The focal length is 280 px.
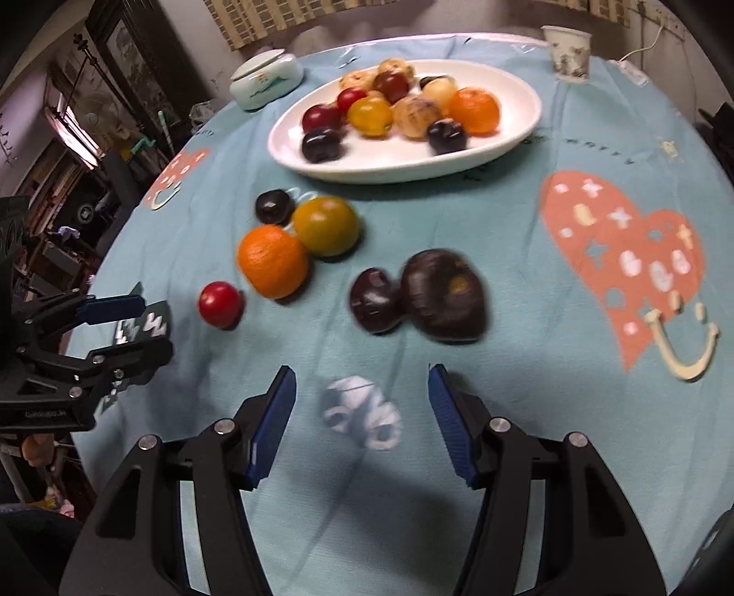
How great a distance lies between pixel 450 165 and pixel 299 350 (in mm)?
141

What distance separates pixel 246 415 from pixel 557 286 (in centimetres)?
15.7

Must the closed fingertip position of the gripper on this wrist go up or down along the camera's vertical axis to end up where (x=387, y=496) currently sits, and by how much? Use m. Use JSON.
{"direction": "down", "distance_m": 0.057}

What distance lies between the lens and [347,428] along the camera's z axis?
0.431 feet

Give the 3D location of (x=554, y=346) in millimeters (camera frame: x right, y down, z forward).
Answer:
(96, 24, 117)

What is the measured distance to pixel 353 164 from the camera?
8.23 inches

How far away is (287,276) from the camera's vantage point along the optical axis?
0.156 meters

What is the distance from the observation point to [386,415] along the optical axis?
130 millimetres

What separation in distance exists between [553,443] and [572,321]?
8.3 centimetres

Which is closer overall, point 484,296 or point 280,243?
point 484,296

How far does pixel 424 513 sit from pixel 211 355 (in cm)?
16.4

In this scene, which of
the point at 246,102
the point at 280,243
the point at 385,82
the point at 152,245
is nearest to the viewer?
the point at 280,243

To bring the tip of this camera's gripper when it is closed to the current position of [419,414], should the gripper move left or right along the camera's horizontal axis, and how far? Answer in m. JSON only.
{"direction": "right", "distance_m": 0.026}

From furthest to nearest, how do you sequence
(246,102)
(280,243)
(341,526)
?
(246,102) > (280,243) > (341,526)

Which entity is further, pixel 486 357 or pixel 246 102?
pixel 246 102

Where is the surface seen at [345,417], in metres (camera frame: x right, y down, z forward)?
(-0.009, 0.060, 0.134)

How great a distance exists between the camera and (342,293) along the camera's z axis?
0.166 meters

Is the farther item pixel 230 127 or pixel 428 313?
pixel 230 127

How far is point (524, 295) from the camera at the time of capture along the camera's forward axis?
0.433ft

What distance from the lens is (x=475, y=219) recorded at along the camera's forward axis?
159 millimetres

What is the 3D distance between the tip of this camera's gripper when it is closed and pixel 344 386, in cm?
1.9

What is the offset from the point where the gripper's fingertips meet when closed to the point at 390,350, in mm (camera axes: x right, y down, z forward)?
(13, -10, 15)

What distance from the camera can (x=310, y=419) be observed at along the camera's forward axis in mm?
138

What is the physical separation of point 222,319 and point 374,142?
0.615 ft

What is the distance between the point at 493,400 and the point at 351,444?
72 mm

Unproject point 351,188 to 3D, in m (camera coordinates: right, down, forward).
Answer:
(-0.009, -0.084, 0.200)

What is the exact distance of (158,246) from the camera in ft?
0.872
